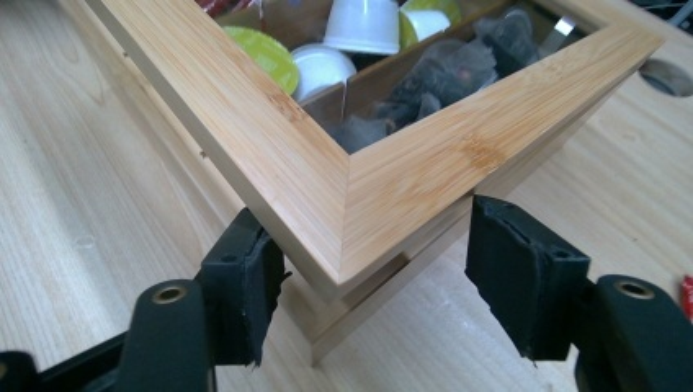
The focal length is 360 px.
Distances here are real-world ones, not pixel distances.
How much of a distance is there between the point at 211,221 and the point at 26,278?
9.1 cm

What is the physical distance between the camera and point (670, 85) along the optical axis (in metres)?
0.327

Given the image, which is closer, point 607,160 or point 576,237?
point 576,237

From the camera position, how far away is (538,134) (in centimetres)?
10.2

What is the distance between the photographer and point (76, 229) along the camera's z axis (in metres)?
0.191

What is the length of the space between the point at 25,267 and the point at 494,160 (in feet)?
0.733

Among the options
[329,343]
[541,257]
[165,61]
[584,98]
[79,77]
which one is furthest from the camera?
[79,77]

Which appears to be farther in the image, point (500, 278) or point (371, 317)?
point (371, 317)

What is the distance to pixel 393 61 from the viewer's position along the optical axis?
6.73 inches

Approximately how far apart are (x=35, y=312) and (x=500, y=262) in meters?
0.208

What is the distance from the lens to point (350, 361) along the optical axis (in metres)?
0.170

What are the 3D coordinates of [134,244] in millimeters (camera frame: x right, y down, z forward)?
(-113, 26, 189)

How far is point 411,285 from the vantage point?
0.632ft

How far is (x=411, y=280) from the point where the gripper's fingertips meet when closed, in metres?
0.090

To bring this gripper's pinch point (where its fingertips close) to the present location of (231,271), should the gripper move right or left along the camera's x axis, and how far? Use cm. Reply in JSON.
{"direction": "left", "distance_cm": 3.0}

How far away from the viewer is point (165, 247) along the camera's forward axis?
19.0 cm

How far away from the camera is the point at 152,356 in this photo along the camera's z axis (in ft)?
0.164

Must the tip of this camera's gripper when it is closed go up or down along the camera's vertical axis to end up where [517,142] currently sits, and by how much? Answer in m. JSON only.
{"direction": "up", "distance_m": 0.021}

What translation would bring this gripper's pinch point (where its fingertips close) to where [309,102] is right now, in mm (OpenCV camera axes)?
(-24, -47, 40)

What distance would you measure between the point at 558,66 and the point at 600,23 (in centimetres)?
7.9

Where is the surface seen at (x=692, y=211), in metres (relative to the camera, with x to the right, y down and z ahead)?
(0.232, 0.011, 0.237)

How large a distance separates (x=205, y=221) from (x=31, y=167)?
11.0 centimetres

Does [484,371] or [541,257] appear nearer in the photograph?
[541,257]

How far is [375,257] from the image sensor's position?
0.232ft

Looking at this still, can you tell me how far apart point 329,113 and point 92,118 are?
17.0cm

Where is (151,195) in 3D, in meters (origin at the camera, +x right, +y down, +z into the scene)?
(-0.113, 0.000, 0.204)

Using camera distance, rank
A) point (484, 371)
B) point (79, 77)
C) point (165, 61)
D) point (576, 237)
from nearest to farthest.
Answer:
point (165, 61) < point (484, 371) < point (576, 237) < point (79, 77)
